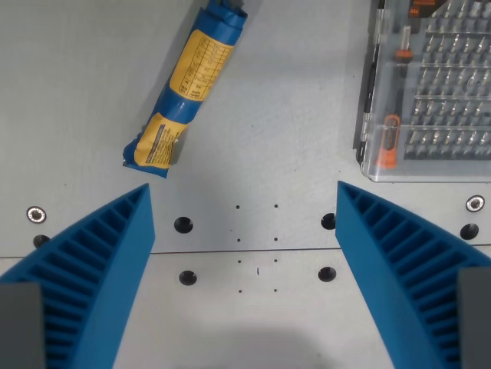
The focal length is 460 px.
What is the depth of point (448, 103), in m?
0.384
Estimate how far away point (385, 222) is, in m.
0.128
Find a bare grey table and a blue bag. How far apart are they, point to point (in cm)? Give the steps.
Bare grey table: pixel (291, 145), depth ~ 41.5 cm
Blue bag: pixel (188, 84), depth ~ 35.2 cm
Gap in the image plane ~ 9.4 cm
Depth gap = 41.5 - 35.2 = 6.3 cm
Distance = sqrt(gap in the image plane**2 + depth gap**2) = sqrt(9.4**2 + 6.3**2) = 11.3 cm
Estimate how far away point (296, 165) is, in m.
0.423
